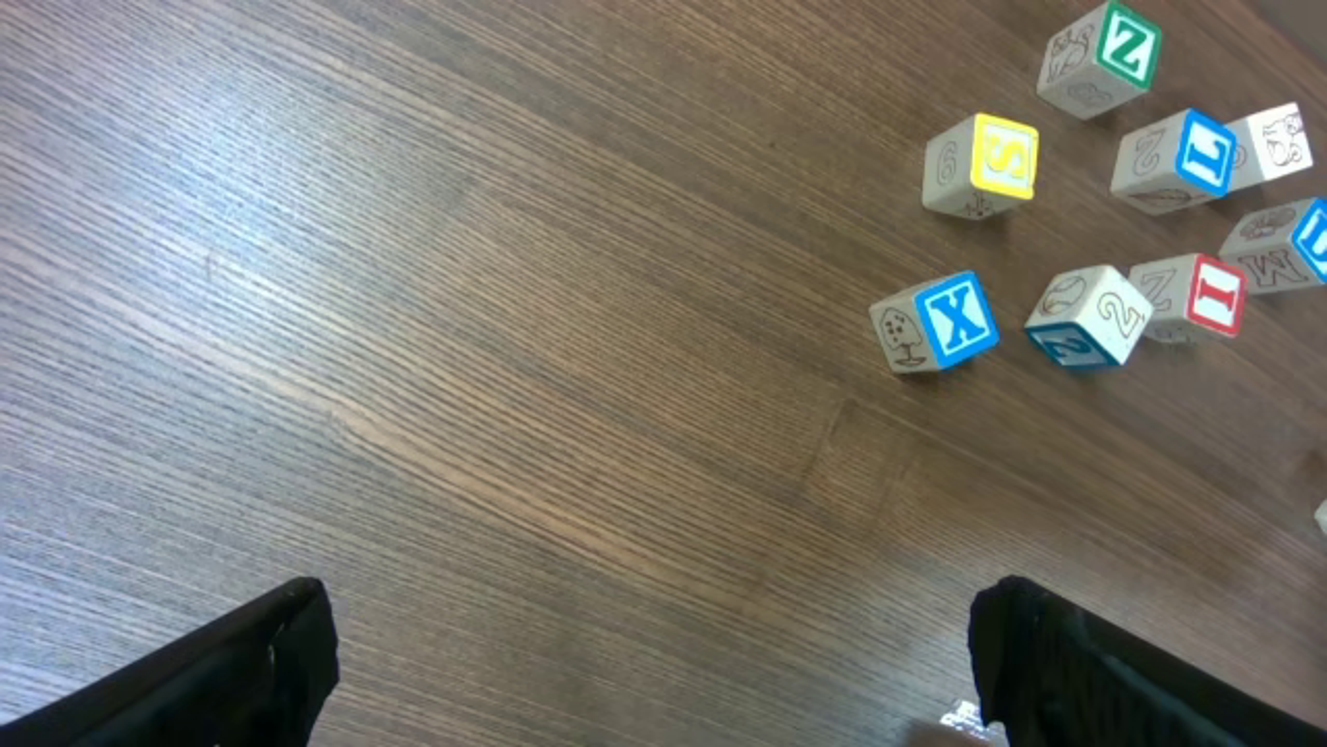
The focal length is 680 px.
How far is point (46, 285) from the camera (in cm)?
20.4
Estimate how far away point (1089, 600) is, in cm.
29.6
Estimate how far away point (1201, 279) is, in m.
0.283
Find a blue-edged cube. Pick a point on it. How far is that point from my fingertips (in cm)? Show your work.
Where the fingertips would meet: pixel (657, 613), depth ≈ 9.5 cm
Blue-edged cube: pixel (934, 320), depth ≈ 24.6 cm
Forward = object depth − fingertip depth = 24.6 − 9.5 = 15.1 cm
Right of the fingertips ≈ 10.0 cm
Down from the fingertips ≈ -5.4 cm
Total distance = √(forward² + right² + down²) = √(15.1² + 10.0² + (-5.4)²) = 18.9 cm
